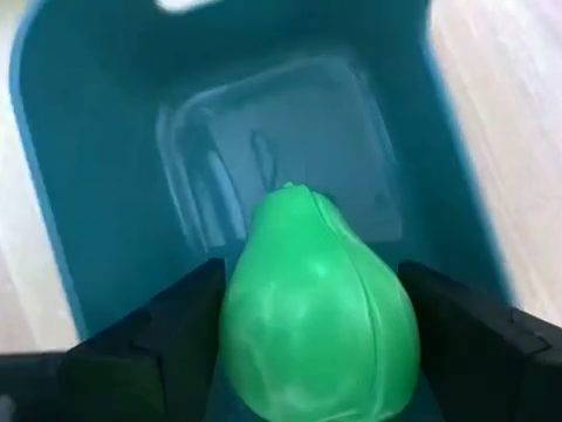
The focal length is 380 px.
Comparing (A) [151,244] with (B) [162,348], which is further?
(A) [151,244]

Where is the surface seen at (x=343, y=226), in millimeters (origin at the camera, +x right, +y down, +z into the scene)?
(15, 4, 91)

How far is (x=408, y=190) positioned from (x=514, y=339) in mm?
74

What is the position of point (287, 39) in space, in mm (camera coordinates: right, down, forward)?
(2, -59, 129)

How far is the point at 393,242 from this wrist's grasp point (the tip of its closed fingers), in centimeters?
3.8

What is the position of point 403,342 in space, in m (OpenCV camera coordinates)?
(0.025, 0.027, 0.077)

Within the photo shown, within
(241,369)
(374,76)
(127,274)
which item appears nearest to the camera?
(241,369)

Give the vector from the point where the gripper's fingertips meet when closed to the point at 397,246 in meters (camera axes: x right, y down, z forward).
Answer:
(0.030, -0.008, 0.023)

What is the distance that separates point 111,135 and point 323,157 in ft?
0.225

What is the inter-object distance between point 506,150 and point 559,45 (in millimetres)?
42

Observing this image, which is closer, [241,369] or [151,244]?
[241,369]

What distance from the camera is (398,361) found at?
76 millimetres

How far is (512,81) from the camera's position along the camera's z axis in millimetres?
133

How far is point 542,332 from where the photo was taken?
64 mm

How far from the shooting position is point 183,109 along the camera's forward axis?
0.136 m

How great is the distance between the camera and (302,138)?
0.442ft

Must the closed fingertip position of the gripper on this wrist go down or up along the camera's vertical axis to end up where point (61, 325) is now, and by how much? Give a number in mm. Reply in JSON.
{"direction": "down", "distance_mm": 23}

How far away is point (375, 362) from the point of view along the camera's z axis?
0.074m

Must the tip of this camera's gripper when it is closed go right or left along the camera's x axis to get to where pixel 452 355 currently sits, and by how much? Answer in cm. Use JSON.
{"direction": "right", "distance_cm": 2.5}

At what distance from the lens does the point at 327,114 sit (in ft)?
0.441

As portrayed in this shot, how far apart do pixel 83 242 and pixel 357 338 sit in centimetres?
6.9

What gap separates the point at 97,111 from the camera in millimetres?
104

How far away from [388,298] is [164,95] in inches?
3.97

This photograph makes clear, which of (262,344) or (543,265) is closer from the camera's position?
(262,344)

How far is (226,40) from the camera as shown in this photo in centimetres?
12.3

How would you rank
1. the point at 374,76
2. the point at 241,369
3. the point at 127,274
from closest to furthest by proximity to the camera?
the point at 241,369 → the point at 127,274 → the point at 374,76

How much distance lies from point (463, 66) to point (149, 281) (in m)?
0.129
